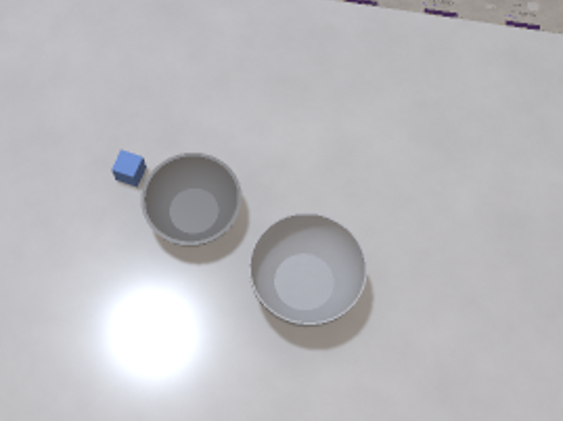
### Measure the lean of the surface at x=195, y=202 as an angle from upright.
Around 90°.

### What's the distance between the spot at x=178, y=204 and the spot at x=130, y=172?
Around 2 inches.

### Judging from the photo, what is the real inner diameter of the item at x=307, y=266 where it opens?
Around 3 inches.

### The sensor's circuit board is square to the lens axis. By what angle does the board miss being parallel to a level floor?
Around 23°.

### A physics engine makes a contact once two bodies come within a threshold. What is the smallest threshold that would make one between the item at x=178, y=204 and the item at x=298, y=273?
Around 1 inch.

